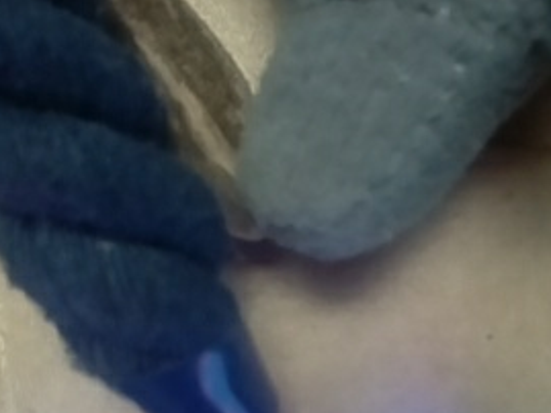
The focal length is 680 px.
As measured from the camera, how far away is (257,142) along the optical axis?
0.183 feet

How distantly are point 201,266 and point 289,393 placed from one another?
2.1 centimetres

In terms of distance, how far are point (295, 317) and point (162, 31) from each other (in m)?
0.031

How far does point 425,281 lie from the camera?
0.069m

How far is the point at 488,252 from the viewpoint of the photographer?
0.228 ft

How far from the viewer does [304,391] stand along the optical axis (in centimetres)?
6.7

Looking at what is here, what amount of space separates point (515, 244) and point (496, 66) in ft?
0.078

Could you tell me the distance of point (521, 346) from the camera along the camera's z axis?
6.8 cm

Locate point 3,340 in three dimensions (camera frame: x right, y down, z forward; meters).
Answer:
(-0.028, 0.014, 0.067)

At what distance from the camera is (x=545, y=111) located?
72mm

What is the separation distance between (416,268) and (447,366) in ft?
0.033

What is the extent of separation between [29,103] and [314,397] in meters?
0.039

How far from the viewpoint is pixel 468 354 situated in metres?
0.067

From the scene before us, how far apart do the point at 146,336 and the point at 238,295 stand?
2.0 cm

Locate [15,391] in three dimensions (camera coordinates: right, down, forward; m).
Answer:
(-0.027, 0.019, 0.066)

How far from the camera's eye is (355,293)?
6.9 centimetres

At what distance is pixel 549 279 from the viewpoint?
2.71 inches

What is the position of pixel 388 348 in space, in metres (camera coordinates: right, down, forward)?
(0.011, 0.014, 0.068)
